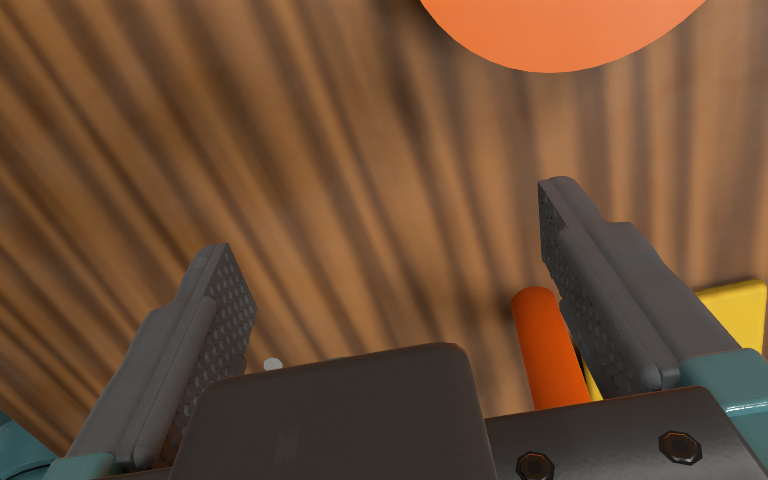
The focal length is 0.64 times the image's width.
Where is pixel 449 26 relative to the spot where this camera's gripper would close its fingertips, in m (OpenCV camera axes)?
(0.020, -0.072, 0.003)

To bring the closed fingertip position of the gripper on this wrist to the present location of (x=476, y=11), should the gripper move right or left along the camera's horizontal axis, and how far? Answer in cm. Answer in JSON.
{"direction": "right", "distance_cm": 2.8}

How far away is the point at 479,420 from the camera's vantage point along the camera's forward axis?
0.047m

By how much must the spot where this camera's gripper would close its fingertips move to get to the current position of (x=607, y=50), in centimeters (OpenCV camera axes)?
(7.2, -6.5, 0.5)

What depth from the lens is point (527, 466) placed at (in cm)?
6.4

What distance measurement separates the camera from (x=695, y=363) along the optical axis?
0.081 m

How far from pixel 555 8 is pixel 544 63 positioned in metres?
0.017

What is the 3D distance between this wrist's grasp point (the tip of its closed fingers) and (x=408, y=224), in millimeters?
109

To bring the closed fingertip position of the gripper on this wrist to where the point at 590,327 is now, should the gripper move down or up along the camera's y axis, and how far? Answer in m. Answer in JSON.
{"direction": "down", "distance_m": 0.018}

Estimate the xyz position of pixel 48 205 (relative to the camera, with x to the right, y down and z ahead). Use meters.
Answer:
(-0.181, -0.019, 0.270)

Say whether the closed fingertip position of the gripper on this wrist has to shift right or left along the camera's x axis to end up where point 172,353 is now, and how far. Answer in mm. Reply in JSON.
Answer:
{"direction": "left", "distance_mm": 49}

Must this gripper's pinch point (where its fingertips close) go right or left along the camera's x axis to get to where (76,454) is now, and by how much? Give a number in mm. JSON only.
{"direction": "left", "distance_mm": 59}

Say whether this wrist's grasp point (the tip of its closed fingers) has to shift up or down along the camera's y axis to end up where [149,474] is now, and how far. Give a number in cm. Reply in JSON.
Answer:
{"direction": "down", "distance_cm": 3.2}

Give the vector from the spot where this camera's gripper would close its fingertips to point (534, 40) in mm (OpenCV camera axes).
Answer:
(48, -68, 5)

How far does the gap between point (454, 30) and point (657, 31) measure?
0.064 m

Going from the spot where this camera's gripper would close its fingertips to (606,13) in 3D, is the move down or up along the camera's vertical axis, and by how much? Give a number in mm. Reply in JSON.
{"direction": "up", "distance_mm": 74}

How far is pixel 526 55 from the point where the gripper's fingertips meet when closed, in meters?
0.079

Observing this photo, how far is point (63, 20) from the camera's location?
215 mm

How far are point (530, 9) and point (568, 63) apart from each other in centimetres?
2.2

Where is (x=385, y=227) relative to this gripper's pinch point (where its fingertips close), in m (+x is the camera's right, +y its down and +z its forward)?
(0.000, -0.010, 0.109)
